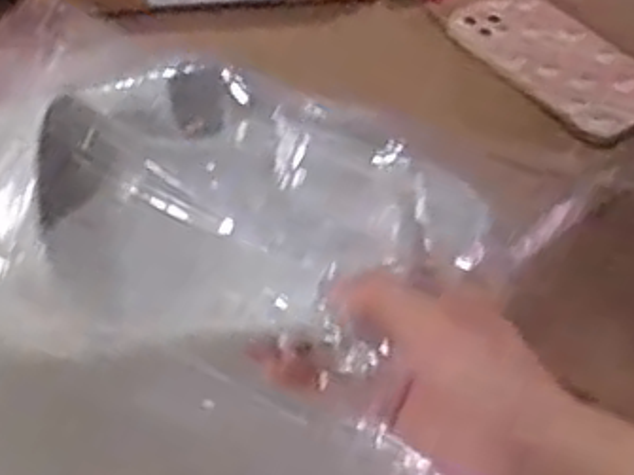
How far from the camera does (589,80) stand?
2.632 feet

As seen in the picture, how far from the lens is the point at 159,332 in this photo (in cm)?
49.7

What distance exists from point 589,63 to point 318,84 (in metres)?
0.186

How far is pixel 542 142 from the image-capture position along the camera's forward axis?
2.601 feet

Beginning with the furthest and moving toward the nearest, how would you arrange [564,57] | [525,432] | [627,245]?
1. [564,57]
2. [627,245]
3. [525,432]

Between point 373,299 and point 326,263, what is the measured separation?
0.031 m

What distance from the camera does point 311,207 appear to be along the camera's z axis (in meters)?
0.498

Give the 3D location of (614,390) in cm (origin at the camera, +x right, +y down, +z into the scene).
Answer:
(16.9, 8.7, 68.9)

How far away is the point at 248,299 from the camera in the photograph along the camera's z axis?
1.609 feet

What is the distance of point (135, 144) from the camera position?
0.497 meters

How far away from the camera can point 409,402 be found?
47.2 centimetres

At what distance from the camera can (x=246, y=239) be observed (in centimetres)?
48.9

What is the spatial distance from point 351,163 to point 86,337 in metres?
0.136

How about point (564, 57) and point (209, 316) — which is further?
point (564, 57)

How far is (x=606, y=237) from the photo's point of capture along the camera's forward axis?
698mm

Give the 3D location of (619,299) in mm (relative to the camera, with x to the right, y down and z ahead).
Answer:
(175, 36, 693)

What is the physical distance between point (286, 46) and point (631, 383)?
0.325 meters

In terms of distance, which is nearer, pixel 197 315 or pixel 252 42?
pixel 197 315

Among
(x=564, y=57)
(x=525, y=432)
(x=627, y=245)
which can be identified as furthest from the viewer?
(x=564, y=57)

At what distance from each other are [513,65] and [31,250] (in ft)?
1.431

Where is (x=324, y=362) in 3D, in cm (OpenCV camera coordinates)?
(0.3, 5.1, 48.0)

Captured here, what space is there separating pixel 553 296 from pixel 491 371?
0.770 ft
